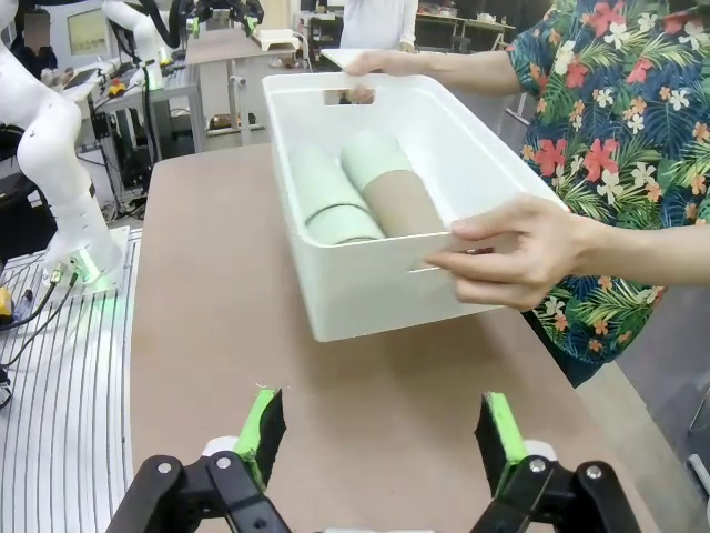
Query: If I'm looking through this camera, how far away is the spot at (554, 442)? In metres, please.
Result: 0.448 m
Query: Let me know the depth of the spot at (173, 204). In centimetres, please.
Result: 79.4 cm
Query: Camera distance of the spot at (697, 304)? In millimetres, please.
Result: 1930 mm
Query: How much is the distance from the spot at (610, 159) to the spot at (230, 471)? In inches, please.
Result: 21.4 in
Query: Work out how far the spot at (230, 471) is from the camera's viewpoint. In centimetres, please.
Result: 8.7 cm
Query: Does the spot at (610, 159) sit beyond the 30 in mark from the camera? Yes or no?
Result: No
